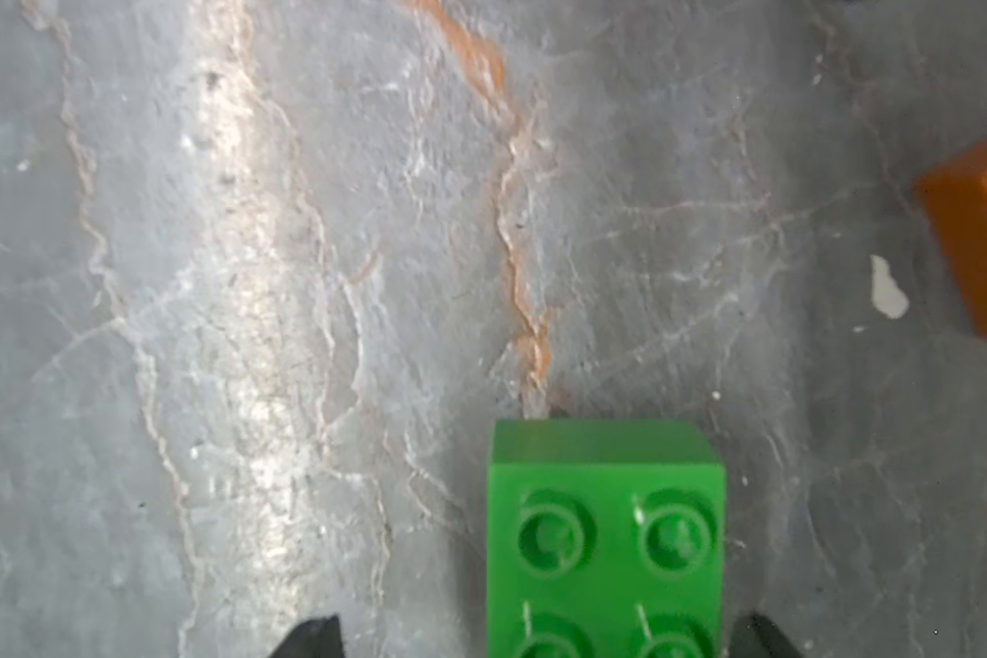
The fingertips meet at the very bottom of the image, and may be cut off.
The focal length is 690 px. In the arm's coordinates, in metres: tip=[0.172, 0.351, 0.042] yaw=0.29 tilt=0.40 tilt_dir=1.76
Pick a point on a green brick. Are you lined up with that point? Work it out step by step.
Green brick: at (604, 554)
Going straight down, the gripper lands at: (536, 652)
Offset right in the picture: about 0.009 m
Offset up in the picture: about 0.016 m
Picture right, in the arm's axes = (cos(yaw), sin(yaw)) = (cos(0.29), sin(0.29)) = (0.958, 0.286)
Picture up, in the arm's axes = (-sin(yaw), cos(yaw)) = (-0.286, 0.958)
Move = offset right * picture right + offset up * picture up = 0.009 * (0.958, 0.286) + 0.016 * (-0.286, 0.958) = (0.004, 0.018) m
Target = tip + move = (0.172, 0.351) + (0.004, 0.018) = (0.176, 0.369) m
Distance to move = sqrt(0.004^2 + 0.018^2) = 0.018 m
Lined up (within 0.02 m)? 0.018 < 0.02, so yes
